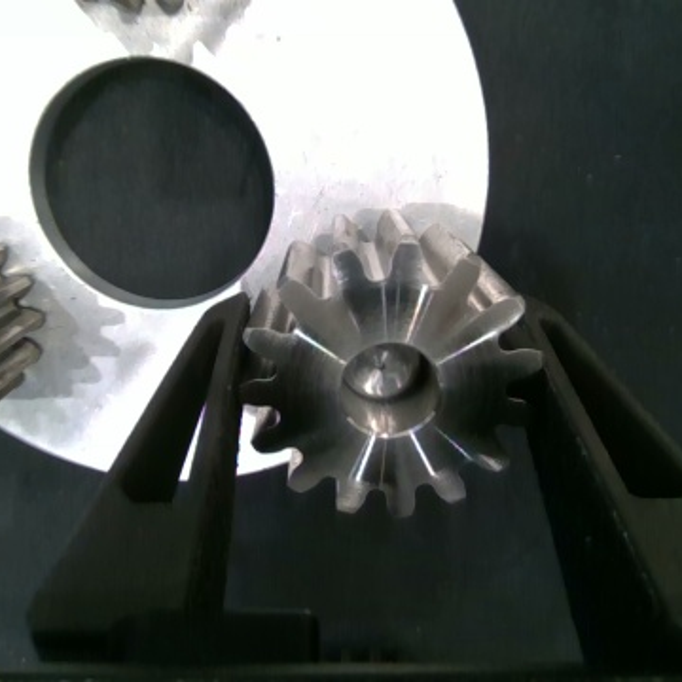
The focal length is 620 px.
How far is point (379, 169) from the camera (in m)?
0.125
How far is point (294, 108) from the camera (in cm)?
12.1
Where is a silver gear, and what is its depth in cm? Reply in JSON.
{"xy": [389, 311], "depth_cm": 9.7}
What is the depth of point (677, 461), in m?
0.079
